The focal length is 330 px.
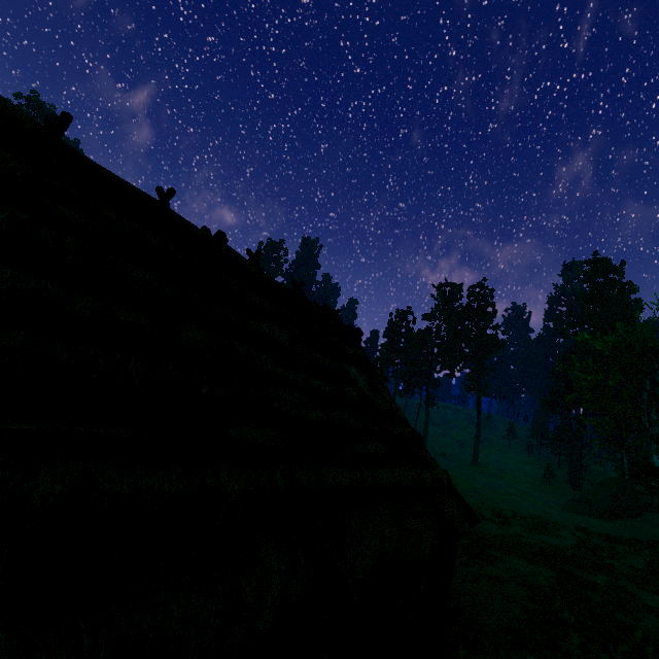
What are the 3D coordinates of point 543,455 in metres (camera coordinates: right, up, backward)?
(49.73, -29.36, -76.69)

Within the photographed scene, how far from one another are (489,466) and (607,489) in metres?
25.9

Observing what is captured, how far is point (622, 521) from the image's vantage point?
32.9 meters

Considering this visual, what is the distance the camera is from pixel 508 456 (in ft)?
242

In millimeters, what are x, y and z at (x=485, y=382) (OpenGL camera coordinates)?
(29368, -9983, -62031)

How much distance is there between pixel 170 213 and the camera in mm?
5664

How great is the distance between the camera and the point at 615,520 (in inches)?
1315

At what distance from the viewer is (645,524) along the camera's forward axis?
31172mm

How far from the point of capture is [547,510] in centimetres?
3503

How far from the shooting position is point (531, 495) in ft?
135

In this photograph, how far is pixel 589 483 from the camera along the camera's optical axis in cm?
6056

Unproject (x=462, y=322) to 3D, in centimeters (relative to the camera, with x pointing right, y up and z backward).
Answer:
(2676, 134, -6612)

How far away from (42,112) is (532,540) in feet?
365

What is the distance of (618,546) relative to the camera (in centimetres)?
2411

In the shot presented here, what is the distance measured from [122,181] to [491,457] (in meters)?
82.4
